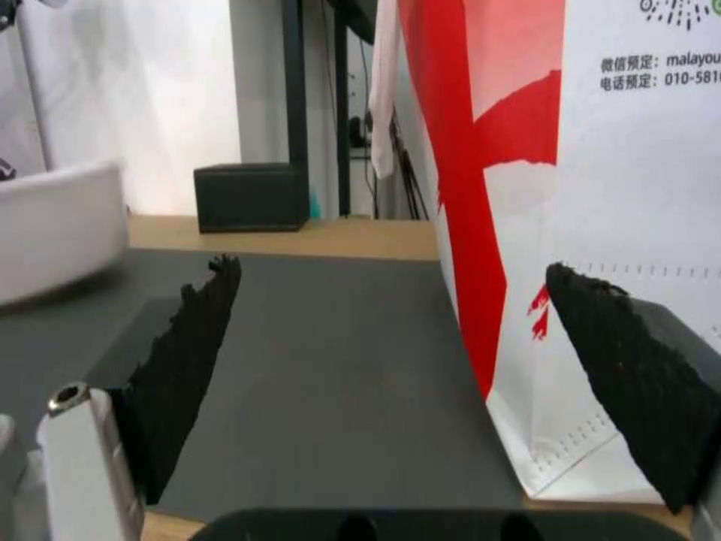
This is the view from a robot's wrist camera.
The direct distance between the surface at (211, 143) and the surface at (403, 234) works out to 492 millimetres.
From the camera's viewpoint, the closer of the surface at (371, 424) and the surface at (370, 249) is the surface at (371, 424).
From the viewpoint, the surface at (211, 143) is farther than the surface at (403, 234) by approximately 149 millimetres.
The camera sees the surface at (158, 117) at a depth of 878 millimetres.
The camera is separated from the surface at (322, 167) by 1391 millimetres.
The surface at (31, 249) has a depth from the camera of 429 millimetres.
